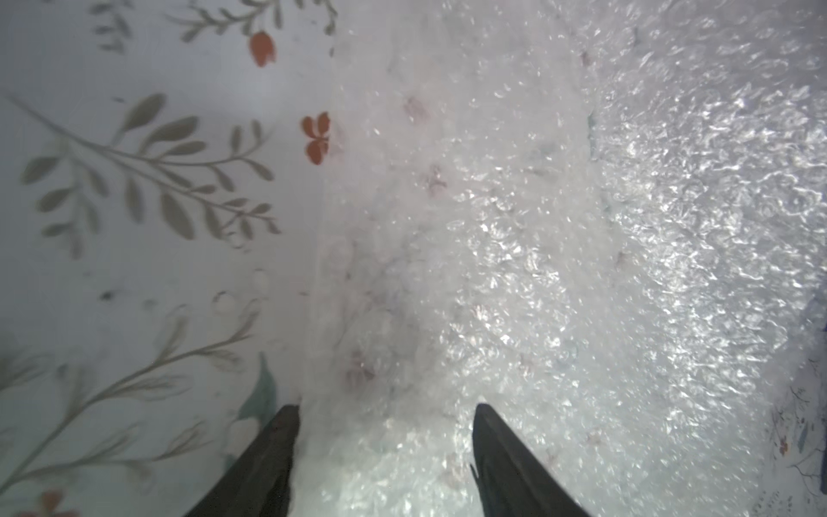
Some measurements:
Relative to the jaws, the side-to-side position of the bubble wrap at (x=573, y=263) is 3.3 in right.
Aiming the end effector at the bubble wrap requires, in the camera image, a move up.
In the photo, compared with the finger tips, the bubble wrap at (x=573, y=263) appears higher.
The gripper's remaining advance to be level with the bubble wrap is 2.3 in.
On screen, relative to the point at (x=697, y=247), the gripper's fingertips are lower.
